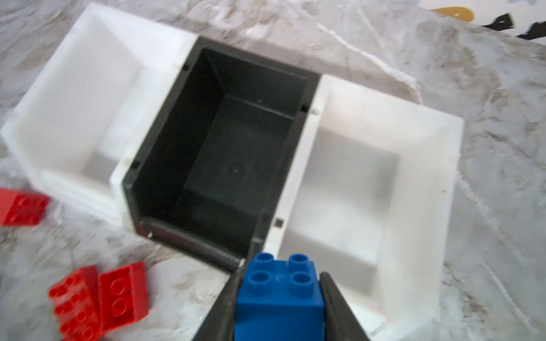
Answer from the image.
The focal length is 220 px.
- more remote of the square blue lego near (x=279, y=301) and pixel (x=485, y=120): Pixel (x=485, y=120).
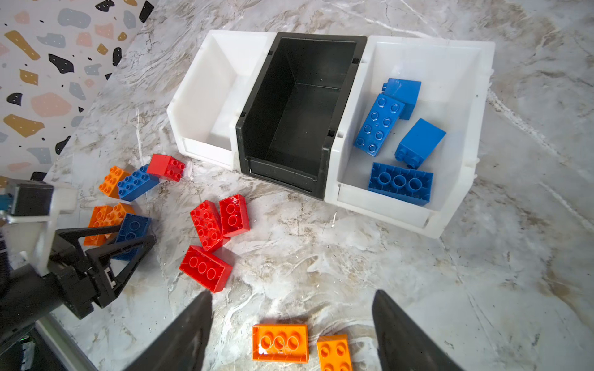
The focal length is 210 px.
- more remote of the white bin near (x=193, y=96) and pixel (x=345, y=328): The white bin near (x=193, y=96).
